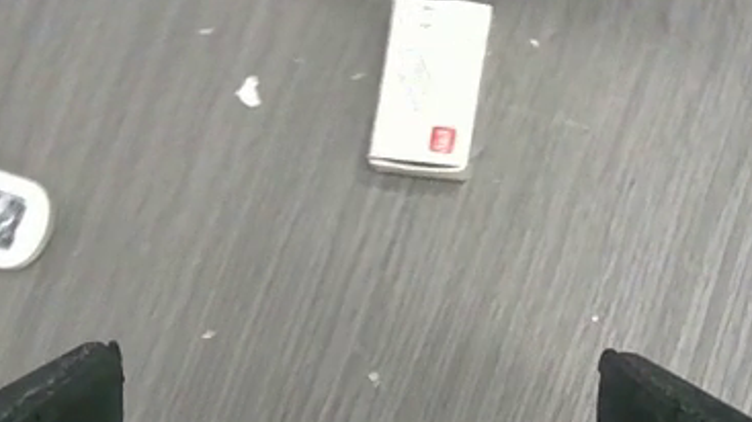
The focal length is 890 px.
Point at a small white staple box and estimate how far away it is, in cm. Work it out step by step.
Pixel: (435, 52)
Edge pixels: (416, 174), (443, 0)
Size in the image = √((443 − 416)² + (174 − 0)²) = 176 px
True size ≈ 5.6 cm
Depth = focal length × true size ÷ size in the image = 890 × 5.6 ÷ 176 = 28.3 cm
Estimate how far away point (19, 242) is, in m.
0.292
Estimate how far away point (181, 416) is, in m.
0.288
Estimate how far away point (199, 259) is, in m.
0.294
